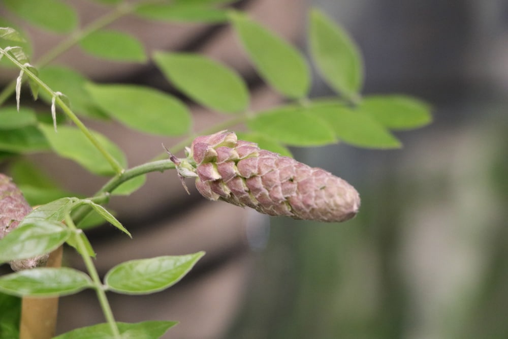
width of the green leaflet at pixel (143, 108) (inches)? Best guess: 0.7 inches.
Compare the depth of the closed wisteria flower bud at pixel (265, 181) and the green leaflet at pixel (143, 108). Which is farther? The green leaflet is more distant.
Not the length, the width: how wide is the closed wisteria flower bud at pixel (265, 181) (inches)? About 0.6 inches, judging by the image.
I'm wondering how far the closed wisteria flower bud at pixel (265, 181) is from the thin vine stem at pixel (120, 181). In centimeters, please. Somewhere around 4.7 centimeters.
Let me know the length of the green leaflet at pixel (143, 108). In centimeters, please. I'd put the green leaflet at pixel (143, 108) at 4.2 centimeters.
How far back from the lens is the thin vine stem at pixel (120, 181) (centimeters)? Close to 22.9 centimeters.
